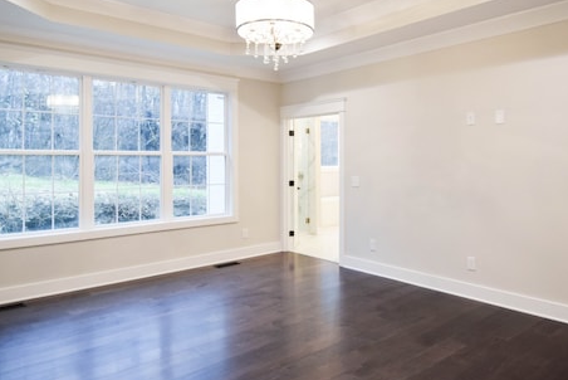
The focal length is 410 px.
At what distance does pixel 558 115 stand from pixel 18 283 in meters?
5.37

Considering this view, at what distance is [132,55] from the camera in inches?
196

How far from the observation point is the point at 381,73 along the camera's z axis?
15.8 feet

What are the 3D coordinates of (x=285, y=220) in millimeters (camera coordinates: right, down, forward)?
(46, 464, 6427)

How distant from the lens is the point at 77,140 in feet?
15.8

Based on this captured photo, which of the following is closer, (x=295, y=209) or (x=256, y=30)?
(x=256, y=30)

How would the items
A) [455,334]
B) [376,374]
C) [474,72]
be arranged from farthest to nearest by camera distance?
[474,72] → [455,334] → [376,374]

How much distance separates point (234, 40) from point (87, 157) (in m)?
2.19

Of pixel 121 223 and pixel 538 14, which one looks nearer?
pixel 538 14

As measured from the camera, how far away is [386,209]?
16.0 ft

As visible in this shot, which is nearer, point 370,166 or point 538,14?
point 538,14

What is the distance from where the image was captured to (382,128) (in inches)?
191

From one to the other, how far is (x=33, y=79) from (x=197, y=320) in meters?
3.09

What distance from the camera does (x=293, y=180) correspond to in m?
6.38

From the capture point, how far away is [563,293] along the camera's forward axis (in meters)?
3.39

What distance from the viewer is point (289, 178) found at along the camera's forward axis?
6350 mm

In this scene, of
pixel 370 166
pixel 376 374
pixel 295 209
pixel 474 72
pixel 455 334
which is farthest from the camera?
pixel 295 209

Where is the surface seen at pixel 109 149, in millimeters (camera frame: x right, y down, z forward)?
(-2032, -494, 5042)

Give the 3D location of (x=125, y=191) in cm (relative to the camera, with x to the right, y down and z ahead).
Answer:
(-190, 1, 520)

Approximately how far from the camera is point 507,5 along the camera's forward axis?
3297 millimetres

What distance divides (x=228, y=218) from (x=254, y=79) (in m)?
2.05

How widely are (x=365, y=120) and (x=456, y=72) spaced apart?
51.3 inches

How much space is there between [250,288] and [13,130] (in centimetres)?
295
